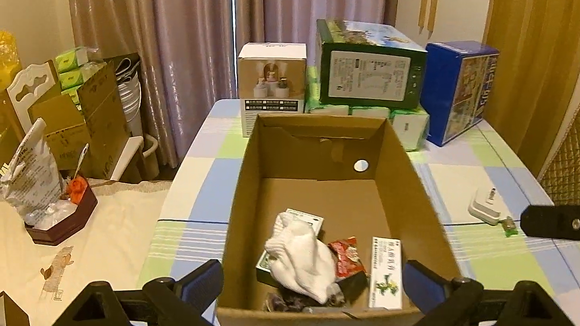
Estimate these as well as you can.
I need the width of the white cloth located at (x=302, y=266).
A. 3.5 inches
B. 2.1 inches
A
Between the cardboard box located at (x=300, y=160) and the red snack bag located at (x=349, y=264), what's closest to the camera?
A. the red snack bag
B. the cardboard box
A
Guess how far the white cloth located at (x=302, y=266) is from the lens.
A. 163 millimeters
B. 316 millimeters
B
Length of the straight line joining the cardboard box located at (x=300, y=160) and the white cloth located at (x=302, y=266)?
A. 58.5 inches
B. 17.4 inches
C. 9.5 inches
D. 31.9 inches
C
